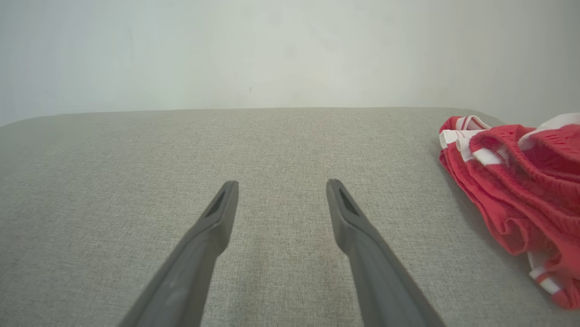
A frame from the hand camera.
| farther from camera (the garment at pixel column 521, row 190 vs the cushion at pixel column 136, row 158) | The cushion. |
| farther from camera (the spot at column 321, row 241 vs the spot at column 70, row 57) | The spot at column 70, row 57. |
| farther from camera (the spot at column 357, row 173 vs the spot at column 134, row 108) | The spot at column 134, row 108. |
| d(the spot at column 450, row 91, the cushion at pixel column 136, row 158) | 66.8 centimetres. |
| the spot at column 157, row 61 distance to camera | 54.0 centimetres. |
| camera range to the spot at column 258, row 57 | 52.4 centimetres. |
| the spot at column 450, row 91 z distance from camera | 53.4 centimetres. |
